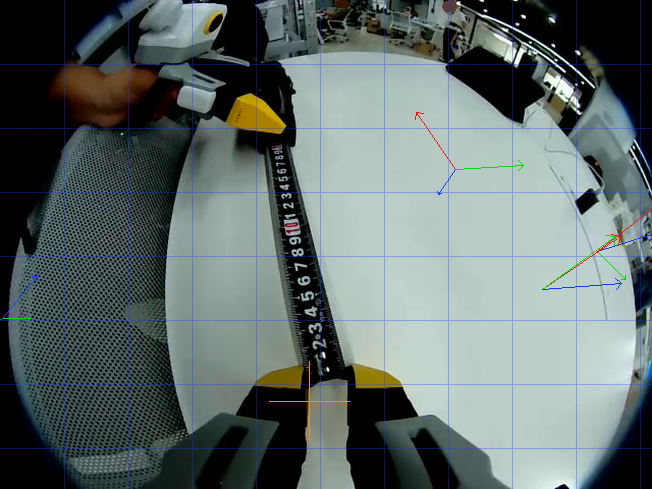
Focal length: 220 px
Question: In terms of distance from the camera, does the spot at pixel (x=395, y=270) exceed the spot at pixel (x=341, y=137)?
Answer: no

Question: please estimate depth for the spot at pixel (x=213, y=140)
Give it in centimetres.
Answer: 21.4 centimeters

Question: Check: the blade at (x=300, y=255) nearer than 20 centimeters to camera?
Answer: yes

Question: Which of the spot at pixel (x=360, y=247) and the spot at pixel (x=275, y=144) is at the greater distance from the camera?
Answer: the spot at pixel (x=275, y=144)

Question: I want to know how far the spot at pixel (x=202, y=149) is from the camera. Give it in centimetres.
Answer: 20.9 centimeters

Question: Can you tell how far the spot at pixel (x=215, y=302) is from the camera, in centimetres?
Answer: 14.4 centimeters

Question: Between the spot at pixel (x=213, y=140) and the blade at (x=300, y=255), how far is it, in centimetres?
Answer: 21.1 centimeters

